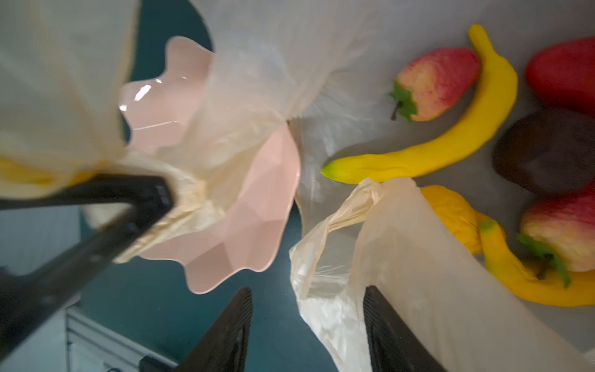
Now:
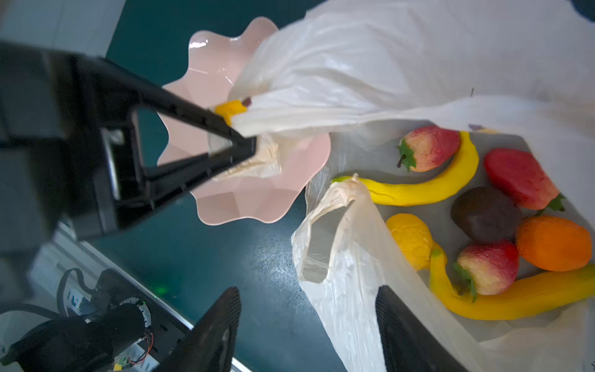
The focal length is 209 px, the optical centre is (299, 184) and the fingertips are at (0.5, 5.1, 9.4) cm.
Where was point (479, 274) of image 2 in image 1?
[565, 243]
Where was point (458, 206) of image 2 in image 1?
[503, 153]
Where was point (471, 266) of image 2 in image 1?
[548, 233]
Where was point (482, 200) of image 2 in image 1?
[540, 133]
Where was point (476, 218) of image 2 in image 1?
[537, 161]
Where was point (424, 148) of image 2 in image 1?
[425, 82]
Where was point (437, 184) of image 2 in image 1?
[462, 131]
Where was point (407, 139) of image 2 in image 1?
[400, 78]
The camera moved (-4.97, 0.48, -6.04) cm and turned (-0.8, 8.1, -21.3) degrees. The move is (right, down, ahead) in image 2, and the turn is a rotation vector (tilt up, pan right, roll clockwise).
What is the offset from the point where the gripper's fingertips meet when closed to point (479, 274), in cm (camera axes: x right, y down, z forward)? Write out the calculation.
Same point in image 1: (565, 243)
Lens distortion: small, but non-square pixels can throw off triangulation
Depth by eye ≈ 24.9 cm
Right of the camera ≈ 21.6 cm
Down from the camera ≈ 10.1 cm
Offset = (right, down, depth) − fingertips = (21.6, 10.1, 24.9) − (0.5, 5.1, 9.4) = (21.1, 5.0, 15.5) cm
Would the fingertips close on that exact spot? no
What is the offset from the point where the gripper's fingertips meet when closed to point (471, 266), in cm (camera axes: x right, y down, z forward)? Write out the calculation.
Same point in image 1: (548, 233)
Lens distortion: small, but non-square pixels can throw off triangulation
Depth by eye ≈ 25.4 cm
Right of the camera ≈ 21.0 cm
Down from the camera ≈ 9.3 cm
Offset = (right, down, depth) − fingertips = (21.0, 9.3, 25.4) − (0.5, 5.1, 9.4) = (20.5, 4.2, 16.0) cm
Would the fingertips close on that exact spot? no
